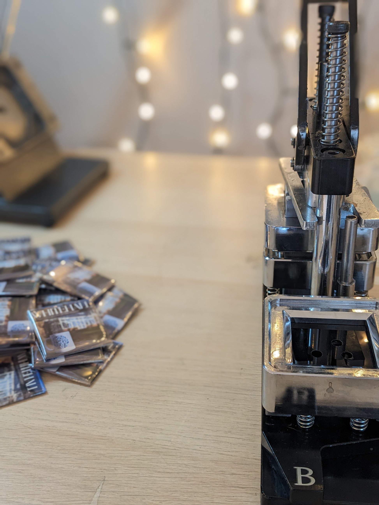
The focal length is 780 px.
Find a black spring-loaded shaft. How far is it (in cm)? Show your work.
Location: (334, 82)
Endpoints: (330, 144), (339, 21)
Size in pixels = sqrt((339 - 330)**2 + (144 - 21)**2) = 123 px
True size ~ 8.3 cm
Distance = focal length * true size / size in pixels = 780 * 8.3 / 123 = 52.6 cm
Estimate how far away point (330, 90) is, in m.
0.522
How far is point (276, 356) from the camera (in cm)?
54.8
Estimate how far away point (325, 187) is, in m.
0.526
